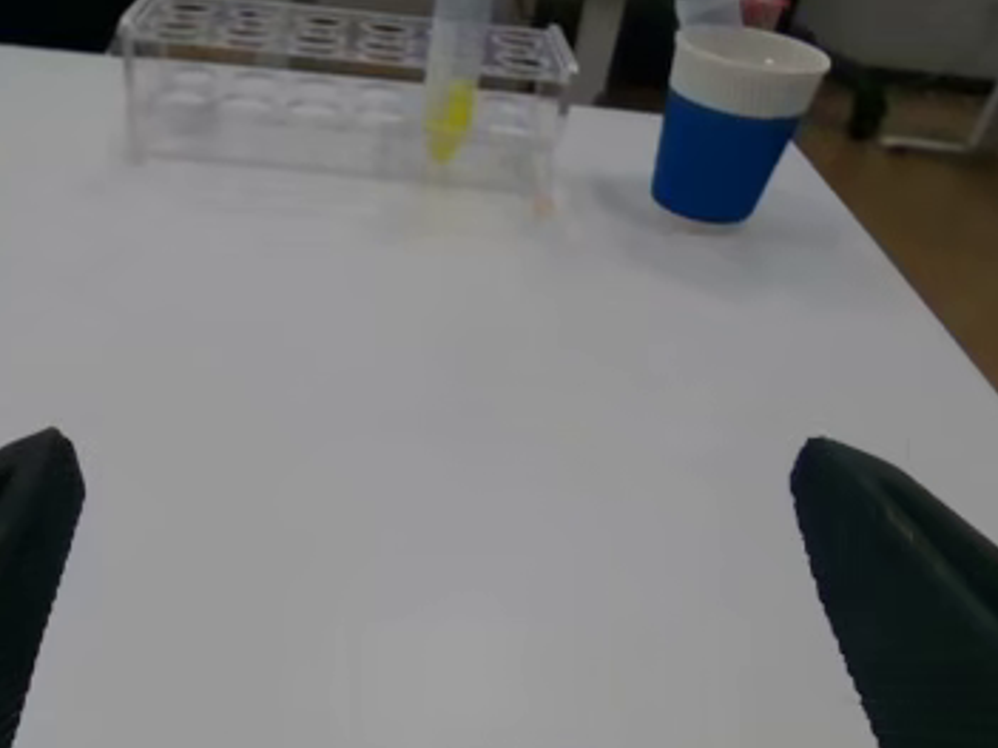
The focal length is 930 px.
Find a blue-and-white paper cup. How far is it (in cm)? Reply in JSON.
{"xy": [746, 69], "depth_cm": 44.8}
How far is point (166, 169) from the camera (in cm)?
51.2
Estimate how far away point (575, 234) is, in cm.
50.1
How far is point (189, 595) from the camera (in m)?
0.292
